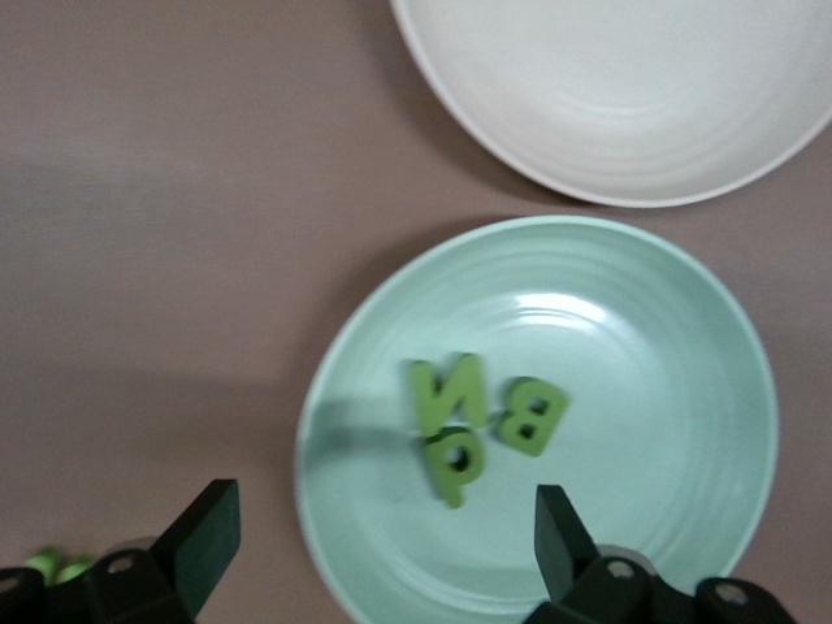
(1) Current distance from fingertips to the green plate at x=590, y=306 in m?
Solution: 0.117 meters.
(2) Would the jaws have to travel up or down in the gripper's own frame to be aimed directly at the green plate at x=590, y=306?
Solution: Up.
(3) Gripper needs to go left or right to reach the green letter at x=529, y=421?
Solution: Right.
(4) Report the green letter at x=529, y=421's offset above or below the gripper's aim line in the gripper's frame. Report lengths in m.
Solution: 0.014 meters up.
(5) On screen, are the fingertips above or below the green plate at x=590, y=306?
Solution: Below.
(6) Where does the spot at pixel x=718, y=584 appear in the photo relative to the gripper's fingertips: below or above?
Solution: Below.
